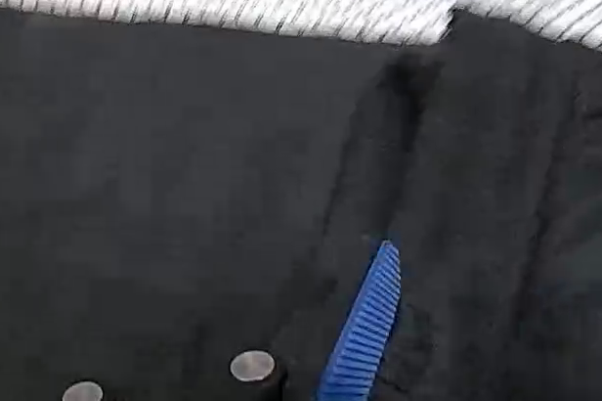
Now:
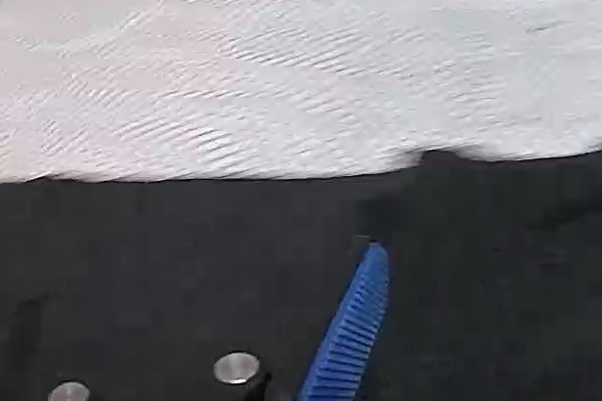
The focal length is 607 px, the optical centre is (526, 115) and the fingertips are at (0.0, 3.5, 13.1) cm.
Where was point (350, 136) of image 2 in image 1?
out of view
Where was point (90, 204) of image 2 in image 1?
[45, 44]
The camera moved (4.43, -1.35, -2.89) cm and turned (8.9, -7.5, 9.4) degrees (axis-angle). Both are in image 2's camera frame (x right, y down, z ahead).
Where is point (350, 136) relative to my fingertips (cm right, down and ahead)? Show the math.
Same point in image 1: out of view, so can't triangulate
Depth by eye ≈ 32.2 cm
Right of the camera ≈ -9.6 cm
Down from the camera ≈ 1.2 cm
From the fingertips = (right, down, depth) - fingertips = (-9.6, 1.2, 32.2) - (0.0, 3.5, 13.1) = (-9.6, -2.3, 19.1) cm
Between the fingers? no
